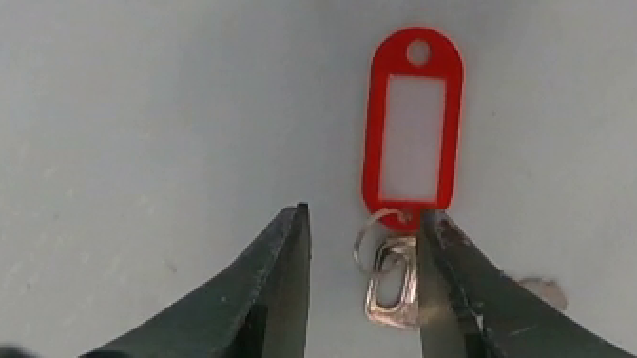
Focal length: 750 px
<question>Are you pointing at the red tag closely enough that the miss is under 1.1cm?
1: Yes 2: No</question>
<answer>2: No</answer>
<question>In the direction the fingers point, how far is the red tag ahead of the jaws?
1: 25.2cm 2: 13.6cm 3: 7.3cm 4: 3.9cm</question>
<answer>4: 3.9cm</answer>
